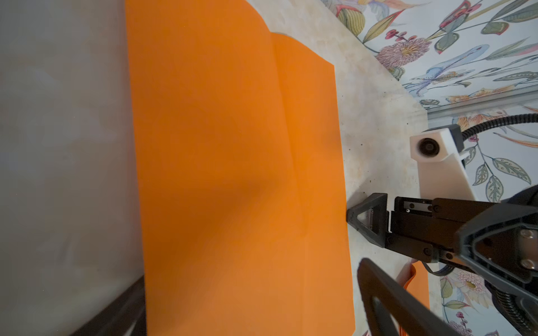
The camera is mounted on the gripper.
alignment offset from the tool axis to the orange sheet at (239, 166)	1.7 centimetres left, 3.3 centimetres up.
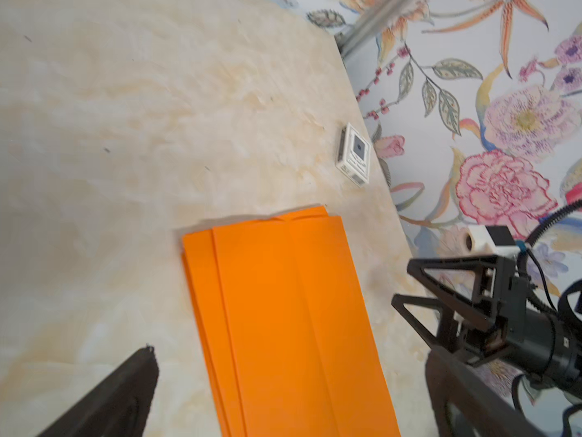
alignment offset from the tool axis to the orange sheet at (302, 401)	1.0 centimetres right, 19.2 centimetres down.
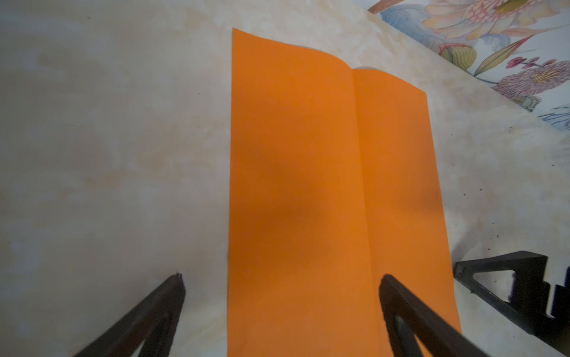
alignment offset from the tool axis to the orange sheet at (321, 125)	2.9 centimetres right, 5.1 centimetres up.
